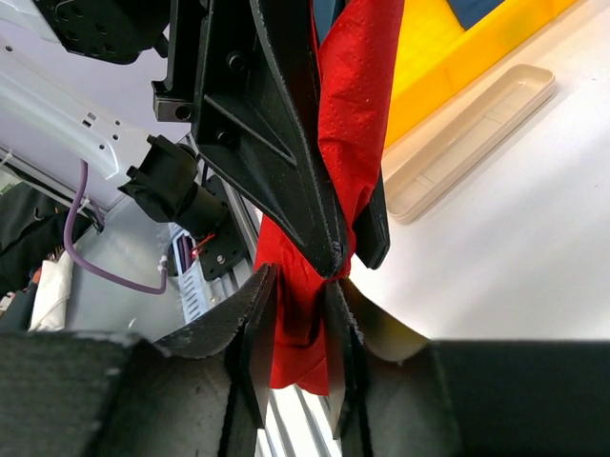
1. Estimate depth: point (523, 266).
Somewhere near 29.0 cm.
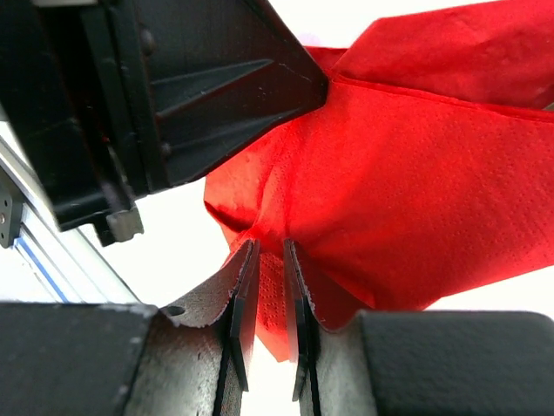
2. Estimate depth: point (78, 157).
Somewhere near 6.6 cm.
